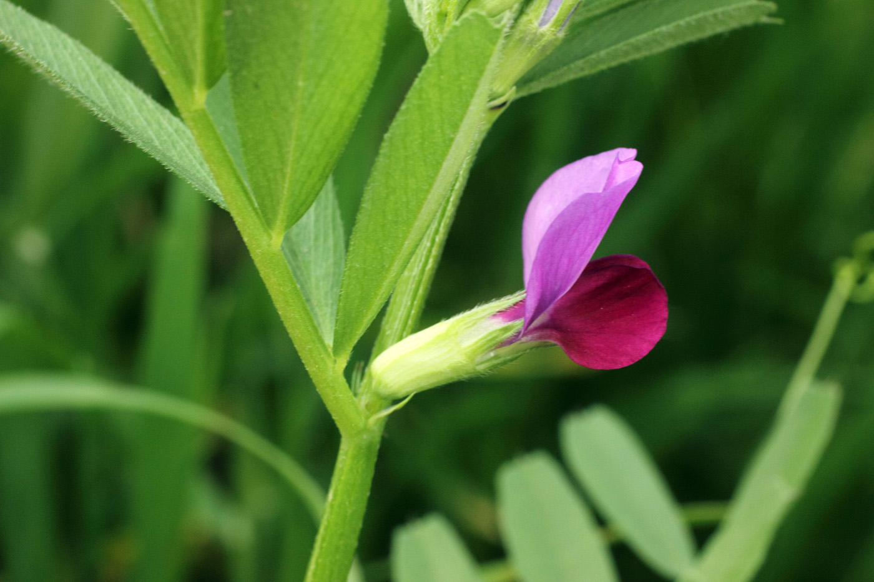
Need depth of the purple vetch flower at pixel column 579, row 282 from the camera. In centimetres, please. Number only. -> 9.5
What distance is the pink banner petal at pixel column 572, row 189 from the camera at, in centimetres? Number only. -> 9.2
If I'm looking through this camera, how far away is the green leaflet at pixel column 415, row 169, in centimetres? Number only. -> 8.8
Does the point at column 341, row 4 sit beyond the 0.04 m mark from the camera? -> Yes.
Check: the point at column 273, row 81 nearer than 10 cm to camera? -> Yes.
